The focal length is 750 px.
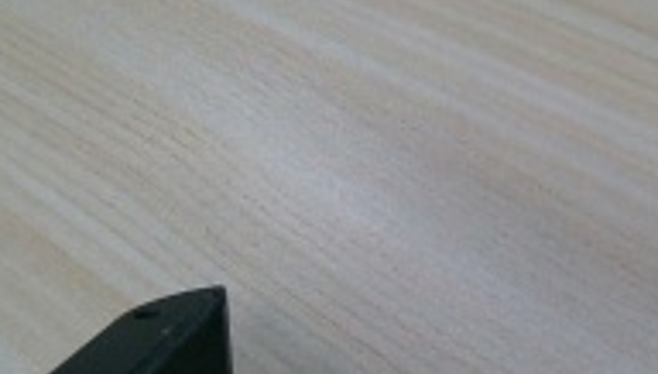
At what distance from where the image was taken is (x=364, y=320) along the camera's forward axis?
11.1cm

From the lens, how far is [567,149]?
4.84 inches

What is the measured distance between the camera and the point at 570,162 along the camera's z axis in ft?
0.398

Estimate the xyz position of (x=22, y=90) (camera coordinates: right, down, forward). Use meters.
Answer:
(-0.054, -0.017, 0.148)

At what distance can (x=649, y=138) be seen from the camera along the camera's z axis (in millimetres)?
121

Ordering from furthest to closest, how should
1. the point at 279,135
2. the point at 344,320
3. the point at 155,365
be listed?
1. the point at 279,135
2. the point at 344,320
3. the point at 155,365

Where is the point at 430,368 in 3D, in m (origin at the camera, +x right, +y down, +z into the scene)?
(0.015, 0.026, 0.105)

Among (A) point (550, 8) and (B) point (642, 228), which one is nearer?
(B) point (642, 228)

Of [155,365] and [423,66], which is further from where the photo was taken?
[423,66]

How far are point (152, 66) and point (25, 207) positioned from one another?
3.4 cm

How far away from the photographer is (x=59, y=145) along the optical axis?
0.457ft

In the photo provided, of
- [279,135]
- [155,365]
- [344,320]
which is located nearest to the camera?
[155,365]

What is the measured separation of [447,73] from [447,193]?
0.085 ft

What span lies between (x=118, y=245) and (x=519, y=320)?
0.212 ft

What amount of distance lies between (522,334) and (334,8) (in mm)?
75

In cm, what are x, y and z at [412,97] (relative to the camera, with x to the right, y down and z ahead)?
(1.5, -1.6, 13.4)

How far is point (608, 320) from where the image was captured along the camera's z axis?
105 millimetres

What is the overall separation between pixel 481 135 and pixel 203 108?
49 mm

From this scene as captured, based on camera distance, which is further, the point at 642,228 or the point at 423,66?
the point at 423,66

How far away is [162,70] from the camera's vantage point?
0.146 m

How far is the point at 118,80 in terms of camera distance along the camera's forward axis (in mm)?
146

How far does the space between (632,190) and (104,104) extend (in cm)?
9.3

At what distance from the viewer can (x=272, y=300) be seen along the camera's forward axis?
11.6cm
